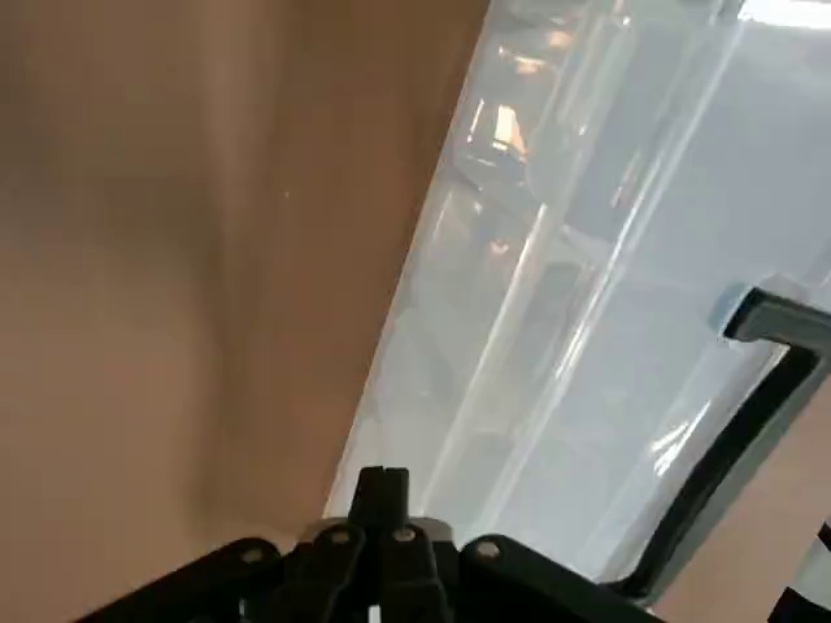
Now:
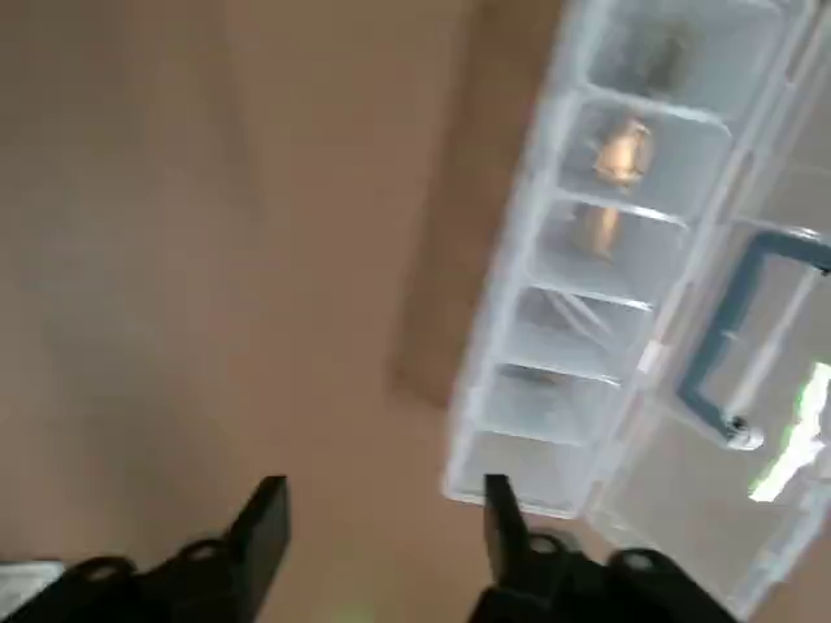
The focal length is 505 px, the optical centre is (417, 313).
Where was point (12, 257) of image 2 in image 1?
out of view
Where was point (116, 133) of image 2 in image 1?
out of view
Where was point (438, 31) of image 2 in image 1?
out of view
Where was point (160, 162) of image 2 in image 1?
out of view
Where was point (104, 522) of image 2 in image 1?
out of view
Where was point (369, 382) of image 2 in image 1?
[164, 523]
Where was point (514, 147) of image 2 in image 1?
[419, 125]
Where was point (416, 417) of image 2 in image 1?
hidden
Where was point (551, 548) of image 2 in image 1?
on the gripper
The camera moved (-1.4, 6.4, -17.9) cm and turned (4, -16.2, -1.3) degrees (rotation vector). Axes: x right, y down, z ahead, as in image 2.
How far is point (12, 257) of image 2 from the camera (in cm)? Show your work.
In image 1: out of view, so can't triangulate
Depth ≈ 41.7 cm
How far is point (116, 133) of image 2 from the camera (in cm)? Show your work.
In image 1: out of view, so can't triangulate
Depth ≈ 37.5 cm
